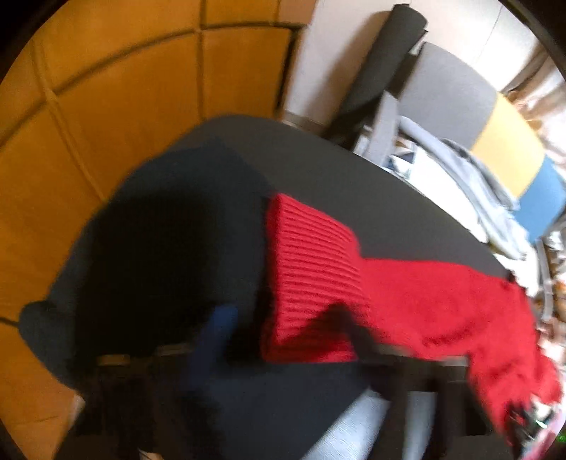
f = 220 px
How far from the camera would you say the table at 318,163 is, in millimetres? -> Estimated at 334 mm.
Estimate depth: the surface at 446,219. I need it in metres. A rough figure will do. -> About 0.34 m.
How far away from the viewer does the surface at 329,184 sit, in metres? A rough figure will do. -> Roughly 0.32 m.
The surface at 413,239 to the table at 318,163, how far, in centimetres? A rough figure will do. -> Estimated: 20 cm.
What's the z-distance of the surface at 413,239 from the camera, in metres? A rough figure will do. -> I'd say 0.30 m.
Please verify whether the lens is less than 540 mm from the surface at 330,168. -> Yes.
